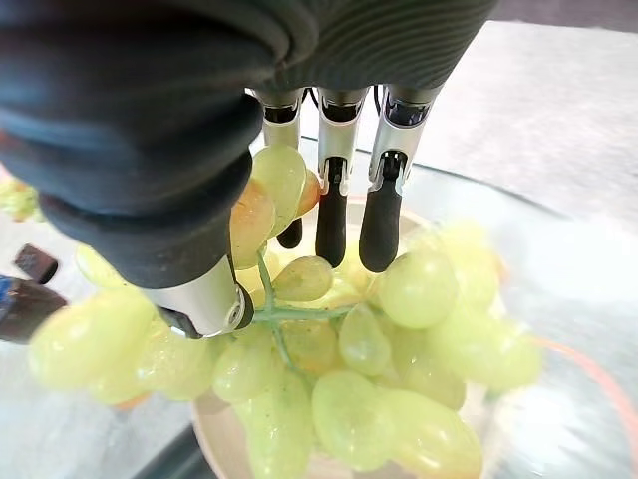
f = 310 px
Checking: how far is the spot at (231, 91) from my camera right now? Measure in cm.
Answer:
5.6 cm from the camera.
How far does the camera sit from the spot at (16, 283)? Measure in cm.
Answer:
That's 34.1 cm.
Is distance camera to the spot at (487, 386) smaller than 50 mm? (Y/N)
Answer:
N.
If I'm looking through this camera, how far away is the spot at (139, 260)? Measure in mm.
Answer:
Somewhere near 59 mm.
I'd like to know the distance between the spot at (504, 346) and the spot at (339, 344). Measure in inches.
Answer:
Around 2.6 in.
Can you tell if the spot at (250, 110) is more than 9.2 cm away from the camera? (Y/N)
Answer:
N.
